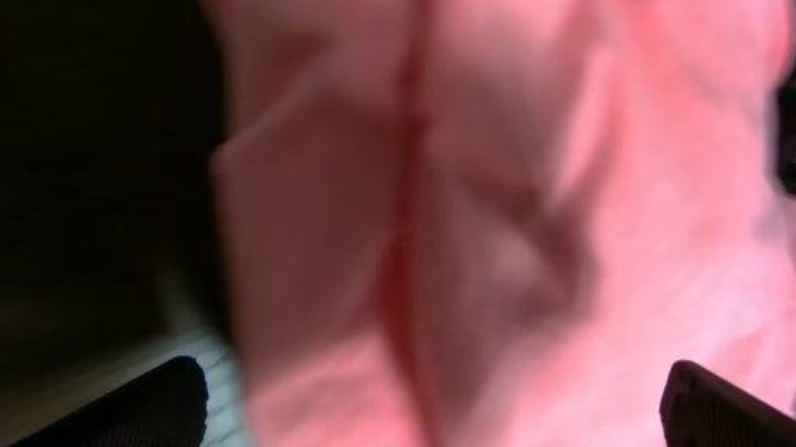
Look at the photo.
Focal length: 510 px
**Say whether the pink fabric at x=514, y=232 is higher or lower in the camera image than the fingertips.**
higher

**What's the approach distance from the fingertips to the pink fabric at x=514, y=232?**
3.9 centimetres

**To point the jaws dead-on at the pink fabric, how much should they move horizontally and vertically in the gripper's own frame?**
2.2 centimetres right / 1.2 centimetres up

